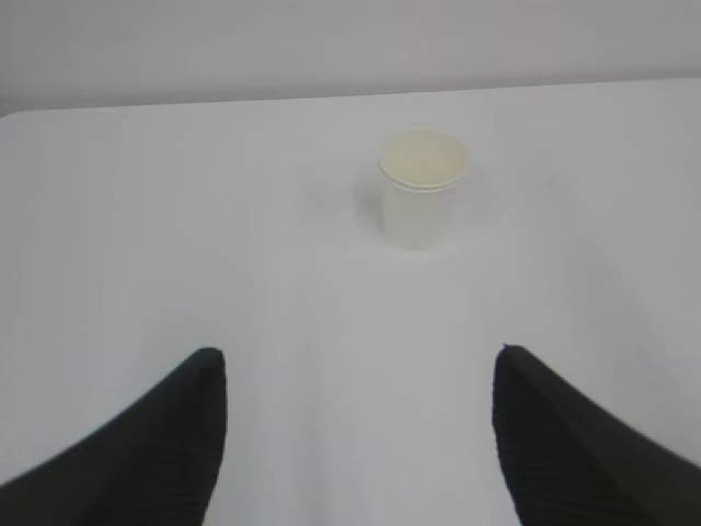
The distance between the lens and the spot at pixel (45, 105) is 62 centimetres.
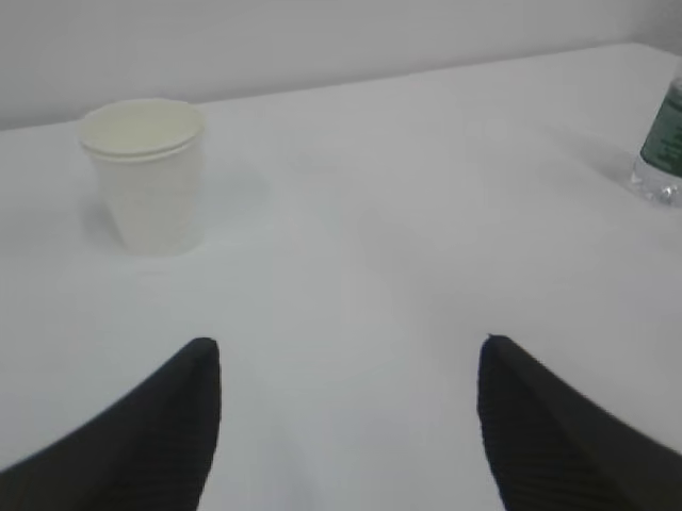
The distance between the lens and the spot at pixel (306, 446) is 24 centimetres.
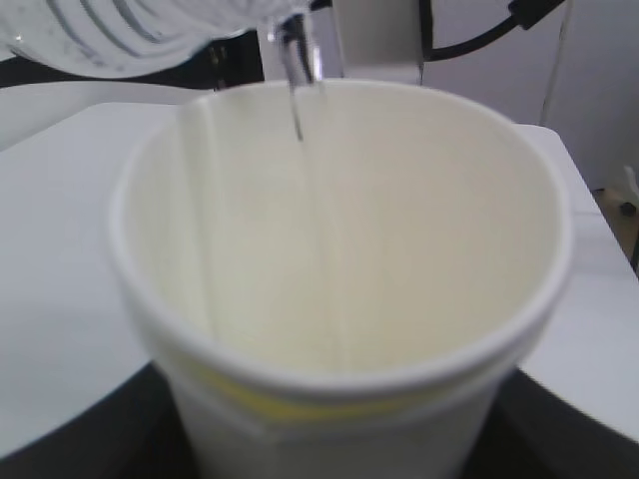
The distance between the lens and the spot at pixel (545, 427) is 6 centimetres.
